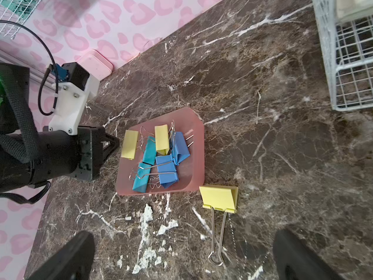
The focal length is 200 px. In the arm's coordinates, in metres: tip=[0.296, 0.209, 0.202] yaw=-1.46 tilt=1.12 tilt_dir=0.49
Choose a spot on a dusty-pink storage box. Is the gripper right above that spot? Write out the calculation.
Dusty-pink storage box: pixel (198, 165)
Spot straight below the gripper: (283, 249)
Offset right in the picture: about -0.091 m
Offset up in the picture: about 0.105 m
Picture right, in the arm's axes = (cos(yaw), sin(yaw)) = (cos(-1.46), sin(-1.46)) = (0.111, -0.994)
Picture up, in the arm's axes = (-sin(yaw), cos(yaw)) = (0.994, 0.111)
Move = offset right * picture right + offset up * picture up = -0.091 * (0.111, -0.994) + 0.105 * (0.994, 0.111) = (0.094, 0.102) m
New position = tip + move = (0.296, 0.209) + (0.094, 0.102) = (0.390, 0.311) m
Distance to move = sqrt(0.094^2 + 0.102^2) = 0.139 m
Lined up (within 0.02 m)? 0.139 >= 0.02, so no
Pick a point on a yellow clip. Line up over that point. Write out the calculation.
Yellow clip: pixel (130, 144)
Spot straight below the gripper: (283, 249)
Offset right in the picture: about -0.245 m
Offset up in the picture: about 0.178 m
Picture right, in the arm's axes = (cos(yaw), sin(yaw)) = (cos(-1.46), sin(-1.46)) = (0.111, -0.994)
Picture up, in the arm's axes = (-sin(yaw), cos(yaw)) = (0.994, 0.111)
Move = offset right * picture right + offset up * picture up = -0.245 * (0.111, -0.994) + 0.178 * (0.994, 0.111) = (0.150, 0.263) m
New position = tip + move = (0.296, 0.209) + (0.150, 0.263) = (0.446, 0.472) m
Distance to move = sqrt(0.150^2 + 0.263^2) = 0.303 m
Lined up before moving (within 0.02 m)? 0.303 >= 0.02, so no
